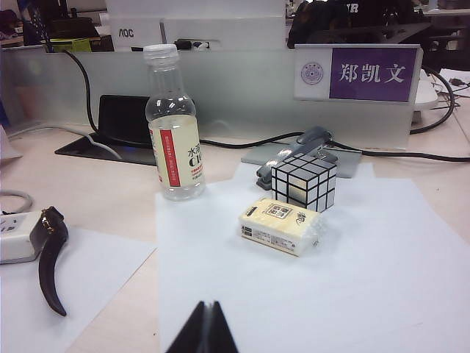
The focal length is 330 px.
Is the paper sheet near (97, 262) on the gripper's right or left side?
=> Left.
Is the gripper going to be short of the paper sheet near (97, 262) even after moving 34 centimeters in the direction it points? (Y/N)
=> N.
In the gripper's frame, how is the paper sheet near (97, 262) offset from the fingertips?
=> Left: 15.1 centimeters, then down: 19.2 centimeters, then forward: 19.8 centimeters.
